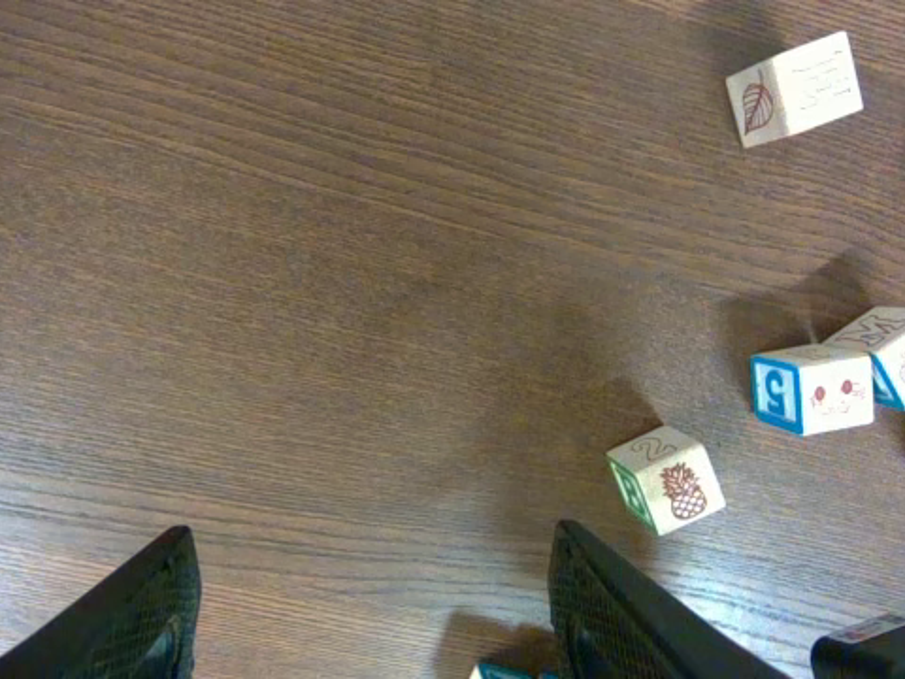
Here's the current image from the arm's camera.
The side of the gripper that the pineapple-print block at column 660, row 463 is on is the right.
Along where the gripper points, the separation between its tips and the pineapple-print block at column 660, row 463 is 129 mm.
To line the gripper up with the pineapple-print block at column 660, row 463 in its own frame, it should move 114 mm to the right and 80 mm down.
